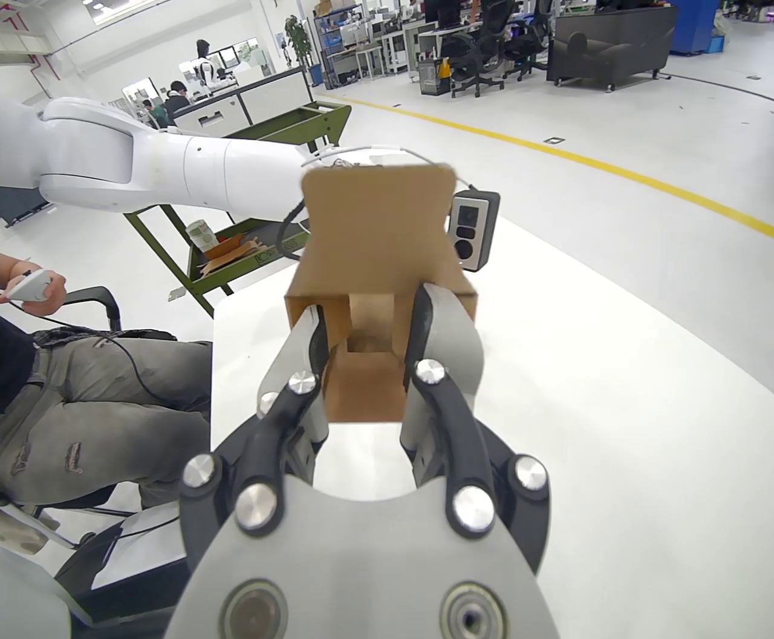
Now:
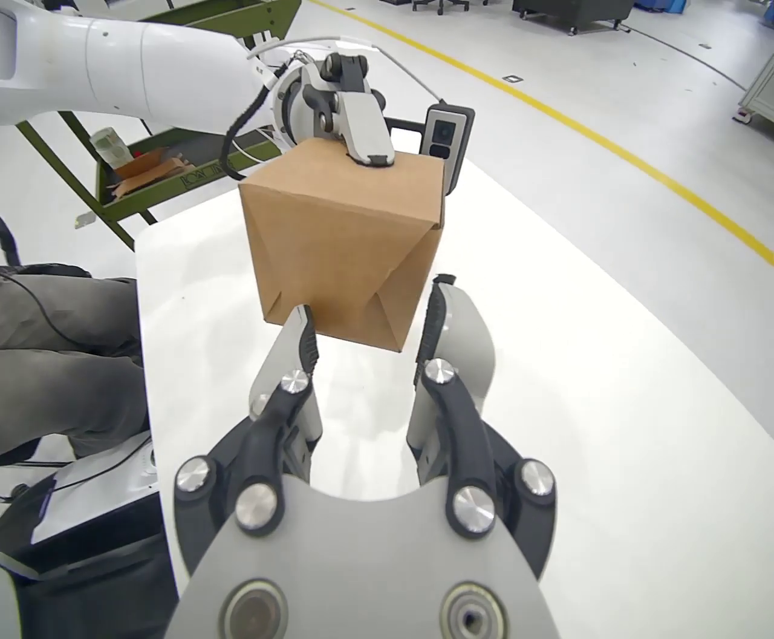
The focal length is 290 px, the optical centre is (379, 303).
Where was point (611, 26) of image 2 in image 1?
[650, 76]
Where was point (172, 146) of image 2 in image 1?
[249, 231]
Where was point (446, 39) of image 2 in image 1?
[485, 116]
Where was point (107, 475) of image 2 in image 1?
[168, 526]
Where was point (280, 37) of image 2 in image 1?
[335, 142]
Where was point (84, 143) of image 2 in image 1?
[180, 231]
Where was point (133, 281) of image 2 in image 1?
[210, 343]
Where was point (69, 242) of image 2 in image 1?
[162, 312]
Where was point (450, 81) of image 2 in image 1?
[492, 152]
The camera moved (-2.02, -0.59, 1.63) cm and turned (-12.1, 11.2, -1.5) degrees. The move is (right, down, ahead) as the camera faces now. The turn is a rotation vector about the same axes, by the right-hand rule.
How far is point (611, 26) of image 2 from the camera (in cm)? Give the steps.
In image 1: (650, 76)
Lens distortion: too large to triangulate
Estimated depth ≈ 218.3 cm
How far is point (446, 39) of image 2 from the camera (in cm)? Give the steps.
In image 1: (485, 116)
Lens distortion: too large to triangulate
Estimated depth ≈ 210.0 cm
